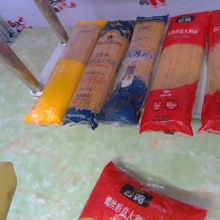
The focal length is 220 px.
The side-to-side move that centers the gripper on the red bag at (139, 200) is 3.3 centimetres to the right.
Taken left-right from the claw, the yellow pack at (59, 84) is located 11.7 centimetres to the left.
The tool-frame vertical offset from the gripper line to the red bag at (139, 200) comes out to 22.2 centimetres down.
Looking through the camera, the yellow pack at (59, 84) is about 45.6 centimetres away.
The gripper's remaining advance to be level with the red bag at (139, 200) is 15.5 centimetres.
